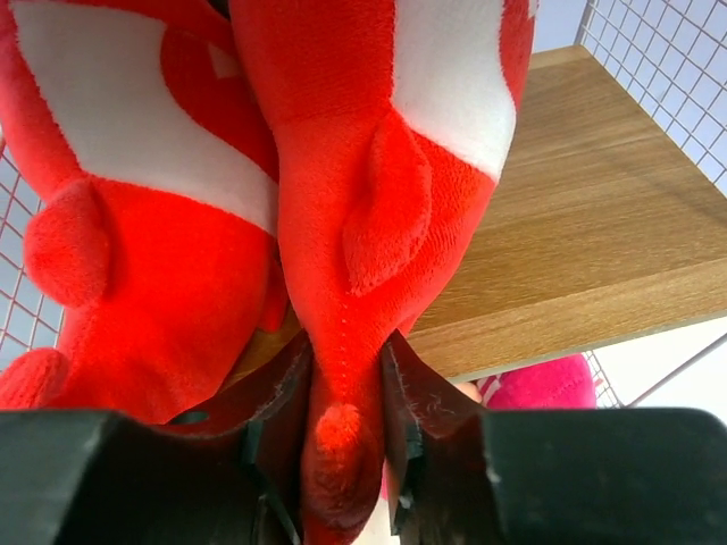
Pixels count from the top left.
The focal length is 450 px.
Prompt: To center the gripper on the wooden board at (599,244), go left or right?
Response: right

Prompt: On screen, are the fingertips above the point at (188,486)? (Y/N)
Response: Y.

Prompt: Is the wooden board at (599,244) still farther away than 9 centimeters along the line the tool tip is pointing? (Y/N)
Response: N.

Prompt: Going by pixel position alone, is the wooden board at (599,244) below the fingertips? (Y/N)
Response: N.

